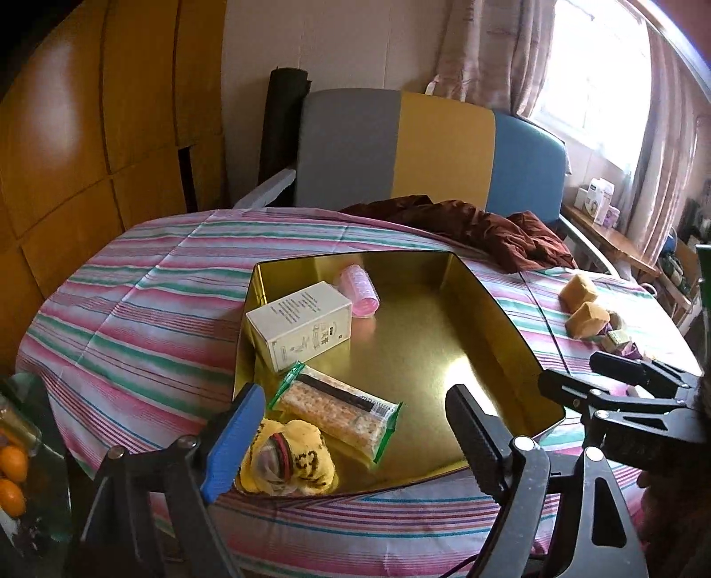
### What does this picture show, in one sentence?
It shows black robotic grippers around a gold-coloured tray of small items resting on a striped cloth in a room with a curtained window.

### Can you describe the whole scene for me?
A gold-coloured tray holding a white box, a pink cylindrical item, a clear packet with green edges and a yellow cloth-like item sits on a striped cloth. Black gripper arms reach in from the bottom and right edges. Behind the cloth are a grey, yellow and blue backrest, a brown crumpled fabric and a bright window with curtains.

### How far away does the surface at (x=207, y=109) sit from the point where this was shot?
87.9 cm

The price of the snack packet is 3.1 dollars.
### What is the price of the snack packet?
The snack packet costs 3.1 dollars.

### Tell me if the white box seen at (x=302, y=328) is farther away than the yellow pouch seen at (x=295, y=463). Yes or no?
yes

